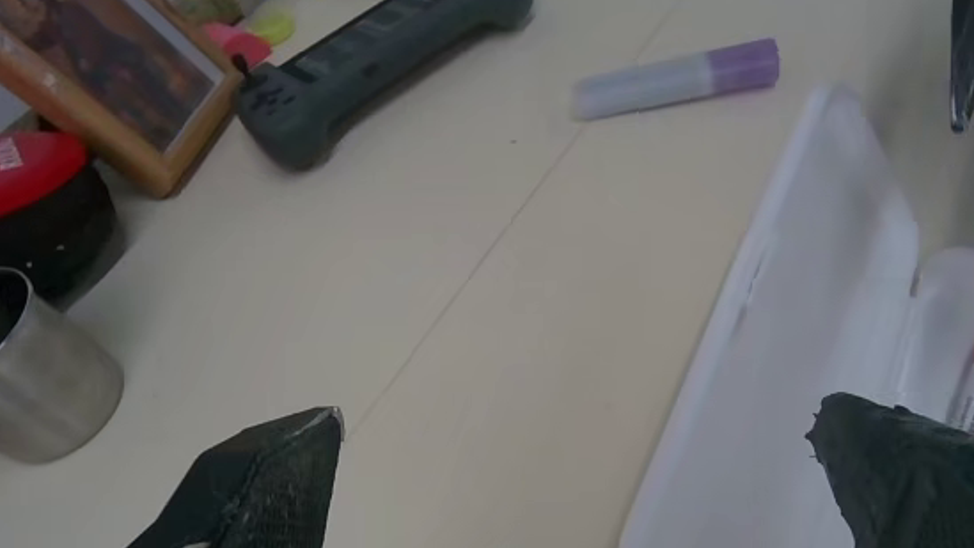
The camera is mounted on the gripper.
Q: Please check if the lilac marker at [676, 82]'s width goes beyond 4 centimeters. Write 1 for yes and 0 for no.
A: 0
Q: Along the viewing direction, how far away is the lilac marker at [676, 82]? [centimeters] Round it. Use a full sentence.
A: The estimated depth of the lilac marker at [676, 82] from the camera is 38 centimeters.
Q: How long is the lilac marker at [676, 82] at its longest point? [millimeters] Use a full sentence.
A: The estimate for the length of the lilac marker at [676, 82] is 111 millimeters.
